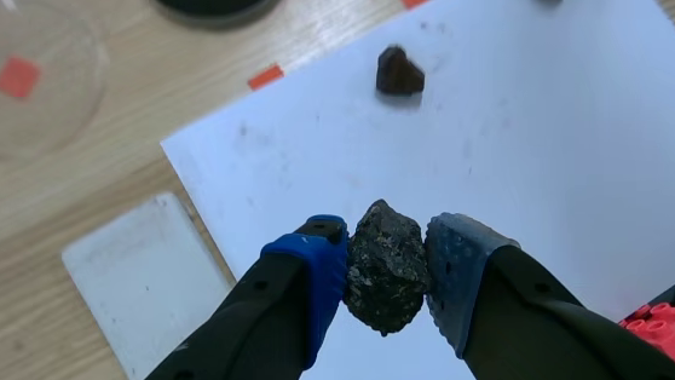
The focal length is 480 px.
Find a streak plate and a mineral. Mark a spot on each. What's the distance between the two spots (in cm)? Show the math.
Streak plate: pixel (150, 285), depth ~ 22.6 cm
Mineral: pixel (385, 259), depth ~ 12.8 cm
Gap across the image ~ 10.5 cm
Depth gap = 22.6 - 12.8 = 9.8 cm
Straight-line distance = sqrt(gap across the image**2 + depth gap**2) = sqrt(10.5**2 + 9.8**2) = 14.4 cm
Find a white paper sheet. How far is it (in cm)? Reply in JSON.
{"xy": [536, 148], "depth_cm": 26.2}
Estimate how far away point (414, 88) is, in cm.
25.5
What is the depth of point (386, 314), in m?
0.134
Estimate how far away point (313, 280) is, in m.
0.114
